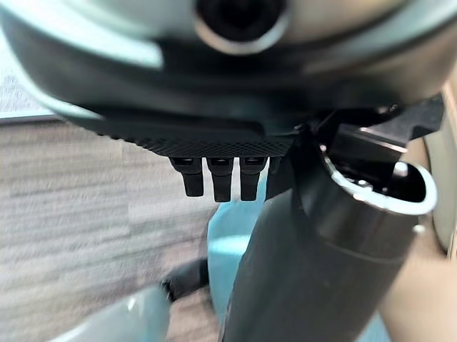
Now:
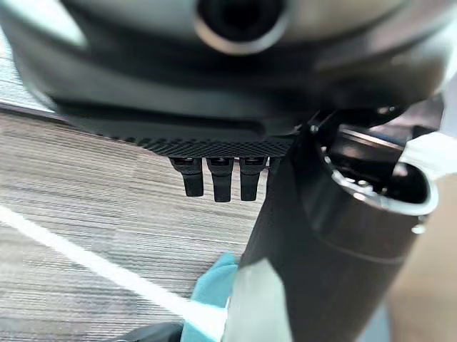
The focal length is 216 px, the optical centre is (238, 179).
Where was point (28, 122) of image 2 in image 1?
[7, 131]
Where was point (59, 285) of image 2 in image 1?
[98, 258]
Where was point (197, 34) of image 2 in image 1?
on the gripper
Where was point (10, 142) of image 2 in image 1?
[0, 155]
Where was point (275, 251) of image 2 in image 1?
on the gripper
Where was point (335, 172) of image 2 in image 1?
on the gripper
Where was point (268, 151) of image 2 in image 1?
on the gripper
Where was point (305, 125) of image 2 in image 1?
on the gripper
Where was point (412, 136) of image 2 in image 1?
on the gripper
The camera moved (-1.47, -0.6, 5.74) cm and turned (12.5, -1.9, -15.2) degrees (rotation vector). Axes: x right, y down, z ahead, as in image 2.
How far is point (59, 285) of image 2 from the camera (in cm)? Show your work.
In image 1: (98, 258)
Lens distortion: small
With the camera's turn undone = (98, 258) rotated by (-12.5, 1.9, 15.2) degrees = (73, 270)
Shift in y = 270 − 285 = -15 px
Pixels from centre = 270 − 179 = 91 px
Depth = (focal length × move down − pixels from centre × move ahead) ÷ shift = (216 × (-0.6) − 91 × 5.74) ÷ (-15) = (-129.6 − 522.34) ÷ (-15) = -651.94 ÷ (-15) = 43.5 cm
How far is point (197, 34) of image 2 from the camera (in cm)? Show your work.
In image 1: it moves with the camera, so can't triangulate
Estimated depth ≈ 4.1 cm
